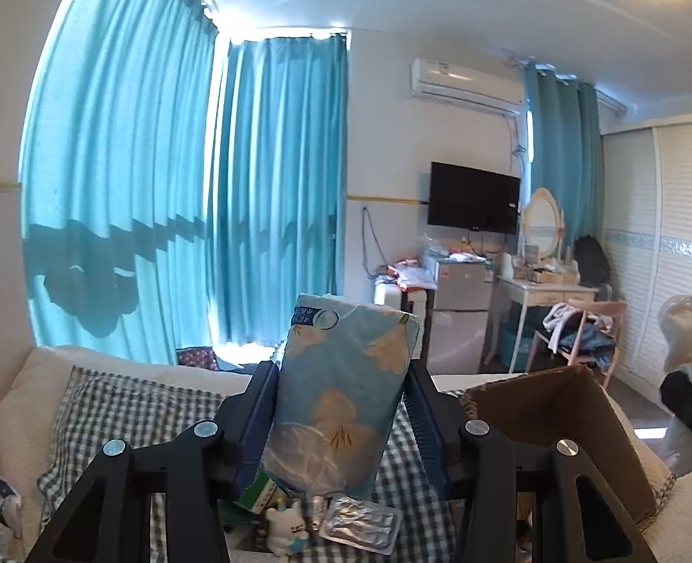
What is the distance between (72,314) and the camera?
2.564 ft

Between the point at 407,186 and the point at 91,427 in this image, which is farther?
the point at 407,186

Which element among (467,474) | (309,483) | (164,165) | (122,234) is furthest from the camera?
(164,165)

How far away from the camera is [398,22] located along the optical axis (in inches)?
68.37

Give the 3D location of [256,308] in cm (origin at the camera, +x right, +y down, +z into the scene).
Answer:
(-65.9, 19.9, 231.2)

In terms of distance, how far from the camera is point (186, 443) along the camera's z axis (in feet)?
0.23

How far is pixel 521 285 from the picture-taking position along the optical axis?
191.1cm

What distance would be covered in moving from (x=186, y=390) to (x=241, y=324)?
1883mm

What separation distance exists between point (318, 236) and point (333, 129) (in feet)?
2.54

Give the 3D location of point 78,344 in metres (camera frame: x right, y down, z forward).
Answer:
(-0.911, 0.212, 0.796)

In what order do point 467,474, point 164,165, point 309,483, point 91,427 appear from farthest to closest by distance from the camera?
point 164,165
point 91,427
point 309,483
point 467,474

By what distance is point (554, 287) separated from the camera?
6.240ft

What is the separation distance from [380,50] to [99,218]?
7.055 feet

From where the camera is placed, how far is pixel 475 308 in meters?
1.92

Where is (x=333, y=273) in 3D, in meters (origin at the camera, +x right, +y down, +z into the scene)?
(-0.086, -0.054, 2.261)

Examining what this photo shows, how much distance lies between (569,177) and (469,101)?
1.06 meters

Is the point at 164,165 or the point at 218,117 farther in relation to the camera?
the point at 218,117

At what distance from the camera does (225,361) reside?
6.588 ft

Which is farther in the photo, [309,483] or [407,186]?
[407,186]

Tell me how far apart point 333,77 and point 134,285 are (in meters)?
1.90

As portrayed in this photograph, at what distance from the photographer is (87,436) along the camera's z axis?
33.5cm

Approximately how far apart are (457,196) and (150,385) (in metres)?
2.10

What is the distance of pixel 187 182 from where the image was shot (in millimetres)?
1712
